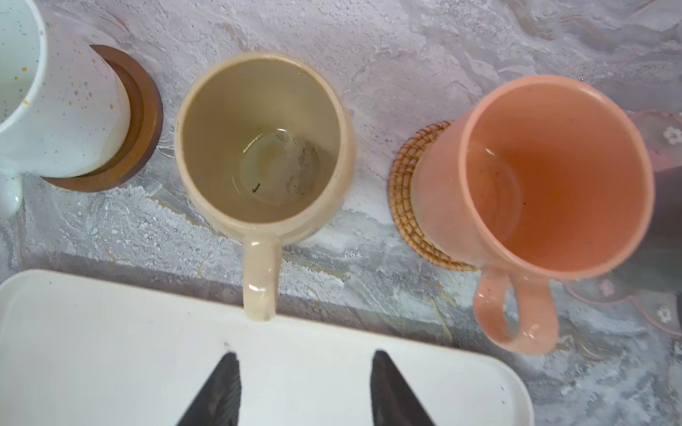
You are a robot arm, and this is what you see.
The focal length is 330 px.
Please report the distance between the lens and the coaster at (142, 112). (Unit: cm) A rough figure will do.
23 centimetres
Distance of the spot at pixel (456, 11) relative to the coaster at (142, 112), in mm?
267 millimetres
